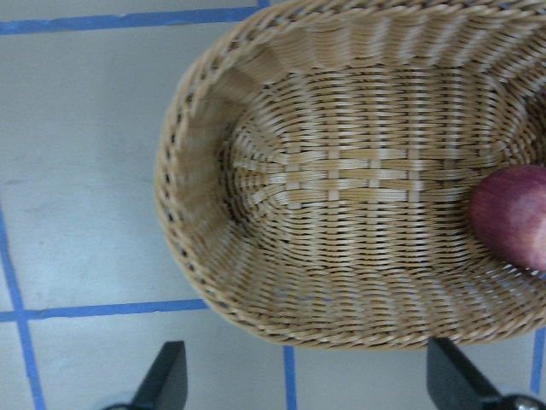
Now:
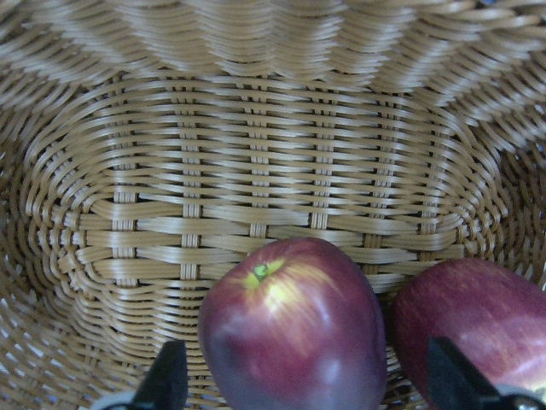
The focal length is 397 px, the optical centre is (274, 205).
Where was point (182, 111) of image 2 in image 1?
[324, 93]
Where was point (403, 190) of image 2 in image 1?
[465, 128]
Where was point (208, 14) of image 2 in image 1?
[354, 32]
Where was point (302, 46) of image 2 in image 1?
[399, 43]
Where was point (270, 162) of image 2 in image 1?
[379, 118]
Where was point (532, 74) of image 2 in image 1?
[536, 43]
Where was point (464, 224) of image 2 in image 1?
[507, 147]
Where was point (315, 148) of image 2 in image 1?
[406, 106]
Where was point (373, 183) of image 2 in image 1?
[445, 125]
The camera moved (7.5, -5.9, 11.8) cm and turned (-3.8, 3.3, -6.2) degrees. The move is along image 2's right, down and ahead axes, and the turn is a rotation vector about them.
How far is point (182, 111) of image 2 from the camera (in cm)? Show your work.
In image 1: (324, 93)
Lens distortion: small
With the camera's turn undone = (324, 93) rotated by (3.8, -3.3, 6.2) degrees = (315, 70)
Parallax in x = 315 - 182 = 133 px
Pixels from centre = 315 - 274 = 41 px
Depth = (focal length * move right - pixels from centre * move ahead) / parallax = (397 * 7.5 - 41 * 11.8) / 133 = (2977.5 - 483.8) / 133 = 2493.7 / 133 = 18.7 cm
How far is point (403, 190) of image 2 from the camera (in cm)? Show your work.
In image 1: (465, 128)
Lens distortion: small
With the camera's turn undone = (465, 128) rotated by (3.8, -3.3, 6.2) degrees = (448, 122)
Parallax in y = 122 - 190 = -68 px
Pixels from centre = 122 - 205 = -83 px
Depth = (focal length * move down - pixels from centre * move ahead) / parallax = (397 * (-5.9) - (-83) * 11.8) / (-68) = (-2342.3 - (-979.4)) / (-68) = -1362.9 / (-68) = 20.0 cm
